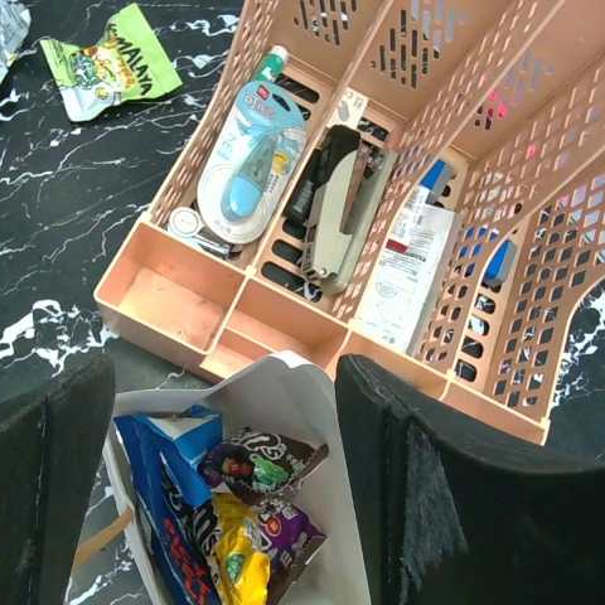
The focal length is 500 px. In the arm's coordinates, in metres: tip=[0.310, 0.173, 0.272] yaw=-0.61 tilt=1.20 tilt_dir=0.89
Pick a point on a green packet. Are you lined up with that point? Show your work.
Green packet: at (127, 68)
Where the gripper would land, going straight down: (183, 418)
Gap right in the image ≈ -0.056 m
Gap up in the image ≈ 0.309 m
Image right, in the arm's axes = (cos(yaw), sin(yaw)) = (cos(-0.61), sin(-0.61)) = (0.820, -0.573)
Image up, in the arm's axes = (-sin(yaw), cos(yaw)) = (0.573, 0.820)
Move = gap right × image right + gap up × image up = -0.056 × (0.820, -0.573) + 0.309 × (0.573, 0.820) = (0.131, 0.285) m
Target = tip + move = (0.310, 0.173) + (0.131, 0.285) = (0.441, 0.458) m
Distance to move = √(0.131² + 0.285²) = 0.314 m
Lined up (within 0.02 m)? 0.314 ≥ 0.02, so no
